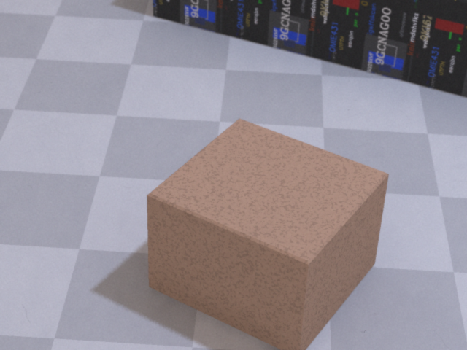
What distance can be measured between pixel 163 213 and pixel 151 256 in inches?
0.93

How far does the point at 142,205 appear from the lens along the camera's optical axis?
0.423m

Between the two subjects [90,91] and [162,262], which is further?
[90,91]

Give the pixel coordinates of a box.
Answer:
(265, 233)

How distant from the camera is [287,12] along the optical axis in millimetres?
523

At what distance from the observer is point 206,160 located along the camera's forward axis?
37.2cm

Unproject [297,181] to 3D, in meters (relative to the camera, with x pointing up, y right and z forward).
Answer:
(-0.002, 0.023, 0.363)

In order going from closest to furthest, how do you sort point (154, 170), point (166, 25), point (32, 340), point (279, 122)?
point (32, 340) → point (154, 170) → point (279, 122) → point (166, 25)

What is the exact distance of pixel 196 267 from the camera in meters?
0.359

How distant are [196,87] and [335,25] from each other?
80mm

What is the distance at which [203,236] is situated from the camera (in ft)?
1.143

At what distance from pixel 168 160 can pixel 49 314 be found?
108 mm

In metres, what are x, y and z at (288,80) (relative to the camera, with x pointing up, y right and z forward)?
(0.049, 0.028, 0.511)

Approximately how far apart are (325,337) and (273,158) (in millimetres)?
69

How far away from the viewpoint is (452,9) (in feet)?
1.578

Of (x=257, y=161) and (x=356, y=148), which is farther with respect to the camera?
(x=356, y=148)

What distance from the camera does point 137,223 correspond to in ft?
1.353

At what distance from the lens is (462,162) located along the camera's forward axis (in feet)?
1.497
